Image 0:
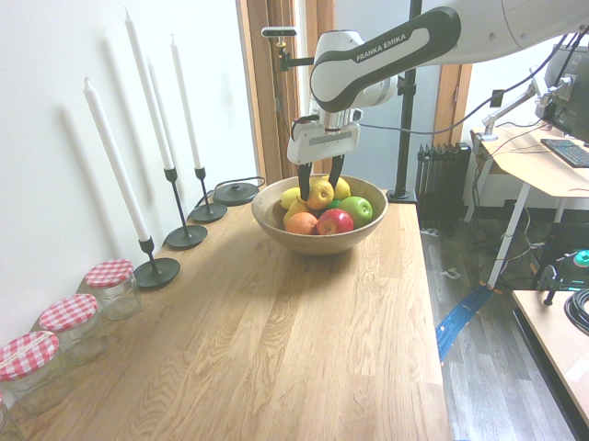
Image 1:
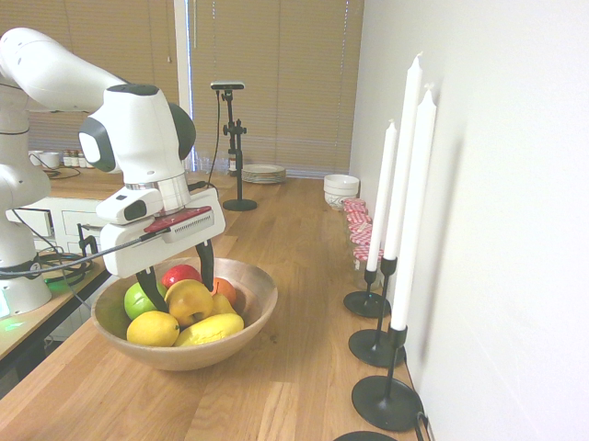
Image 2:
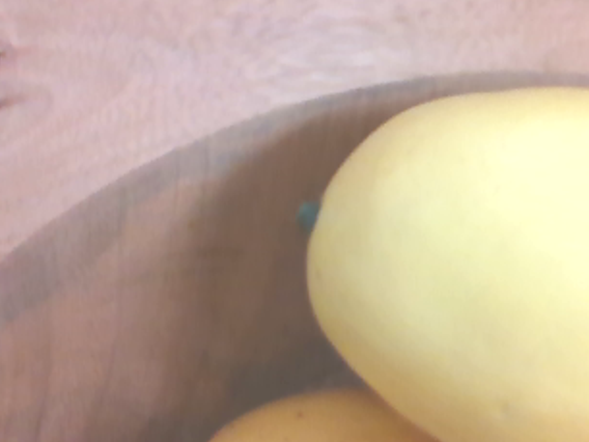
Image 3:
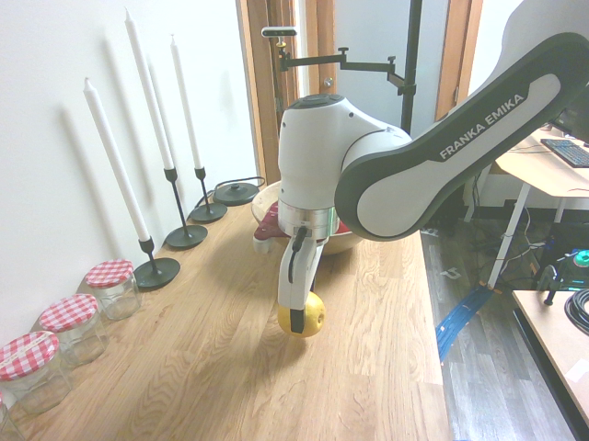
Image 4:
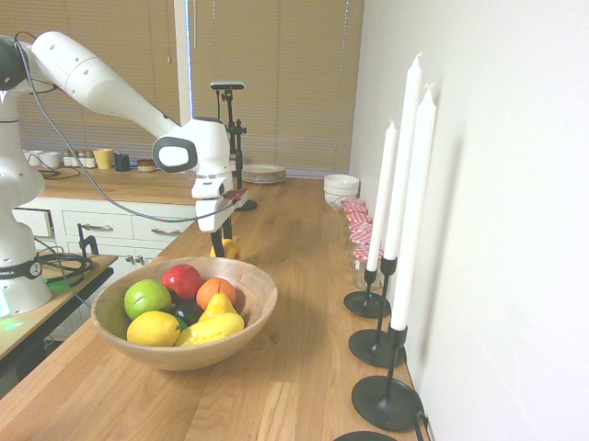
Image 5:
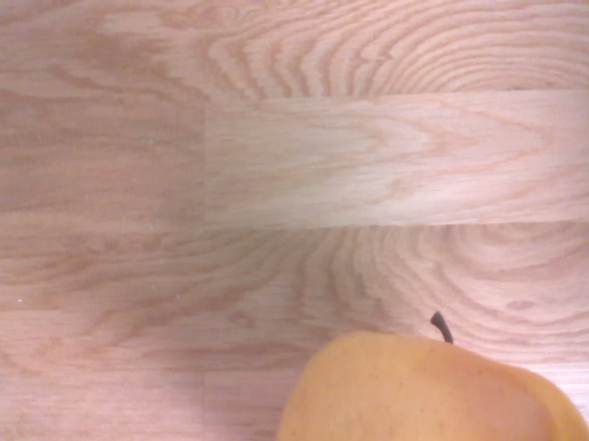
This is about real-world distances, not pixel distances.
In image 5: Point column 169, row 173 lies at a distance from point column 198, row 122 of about 0.022m.
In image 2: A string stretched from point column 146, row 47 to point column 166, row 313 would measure 0.050m.
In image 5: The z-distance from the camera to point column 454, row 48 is 0.216m.
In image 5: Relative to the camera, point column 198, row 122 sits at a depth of 0.213m.
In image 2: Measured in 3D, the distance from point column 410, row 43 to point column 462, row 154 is 0.024m.
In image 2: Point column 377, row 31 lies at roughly 0.179m from the camera.
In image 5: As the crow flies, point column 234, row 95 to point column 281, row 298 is 0.079m.
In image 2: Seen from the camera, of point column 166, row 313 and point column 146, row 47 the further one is point column 166, row 313.
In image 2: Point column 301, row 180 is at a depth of 0.195m.
